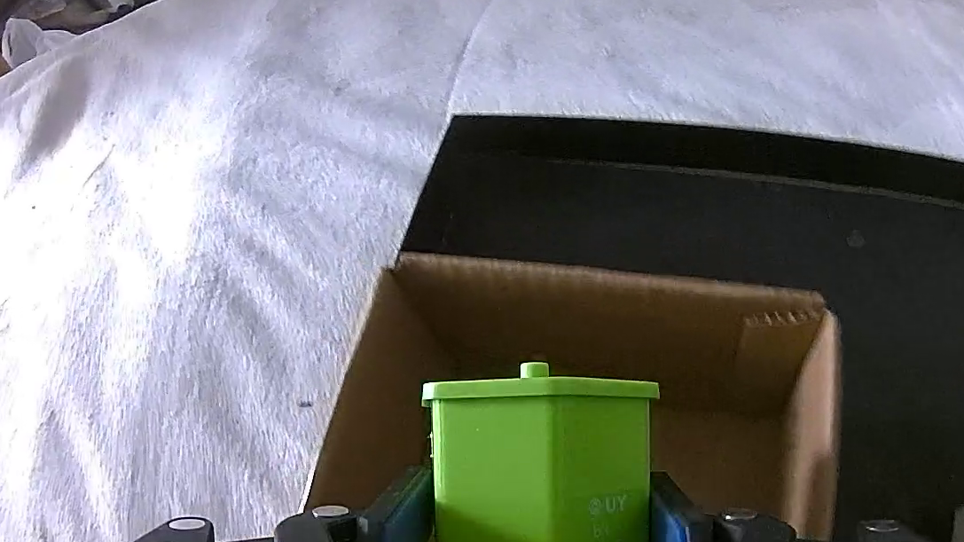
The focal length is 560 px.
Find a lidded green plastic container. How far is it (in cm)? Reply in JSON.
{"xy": [541, 485], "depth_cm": 11.0}
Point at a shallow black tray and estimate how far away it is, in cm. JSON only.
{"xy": [962, 317], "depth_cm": 21.0}
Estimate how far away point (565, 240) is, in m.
0.27
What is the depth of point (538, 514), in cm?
11.0
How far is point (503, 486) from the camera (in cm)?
11.3
